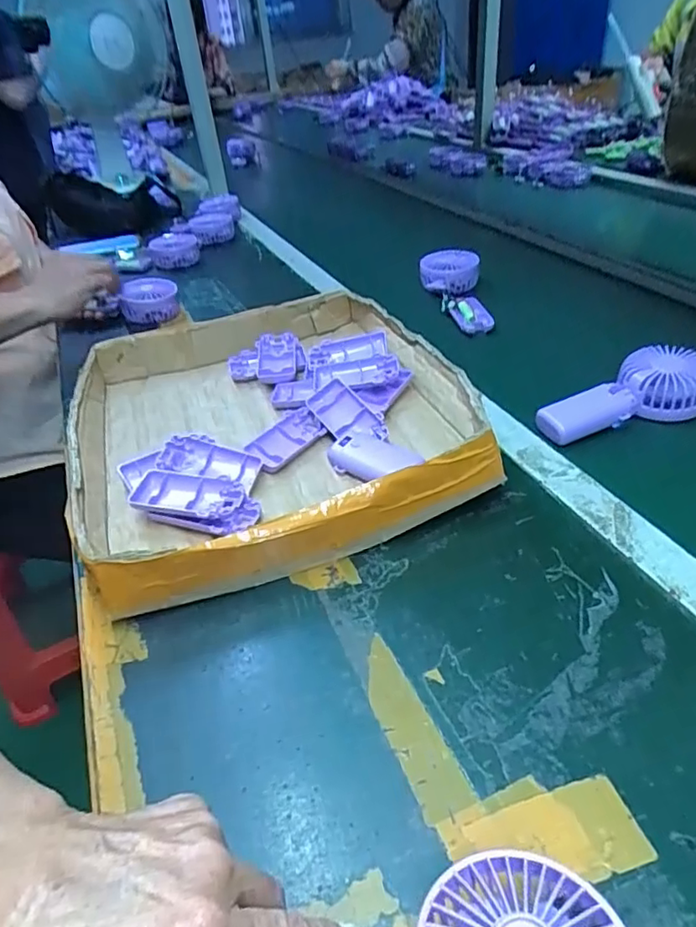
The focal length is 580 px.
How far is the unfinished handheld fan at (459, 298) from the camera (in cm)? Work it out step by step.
Opposite edges: (448, 249), (469, 336)
Actual size: about 13.0 cm
Apparent size = sqrt((469 - 448)^2 + (336 - 249)^2) = 89 px
Depth = focal length * actual size / apparent size = 580 * 13.0 / 89 = 84.7 cm
